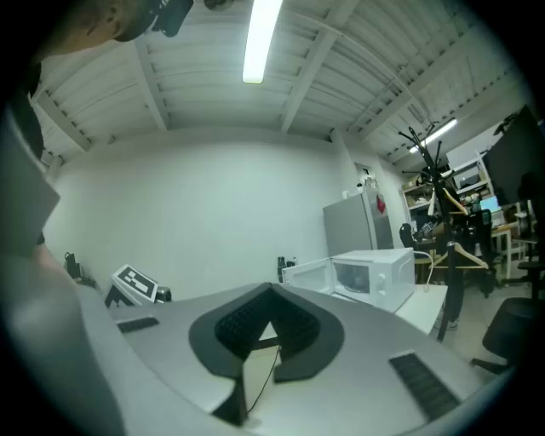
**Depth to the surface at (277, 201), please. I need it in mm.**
The camera is 1401 mm from the surface at (277, 201).

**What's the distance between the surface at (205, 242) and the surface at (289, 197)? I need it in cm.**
About 99.9 cm apart.

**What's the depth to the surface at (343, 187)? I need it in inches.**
That's 68.3 in.

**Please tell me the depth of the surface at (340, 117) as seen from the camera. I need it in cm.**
Somewhere near 163.6 cm.

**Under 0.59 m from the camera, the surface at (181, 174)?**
nope

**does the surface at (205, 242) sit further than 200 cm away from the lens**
nope

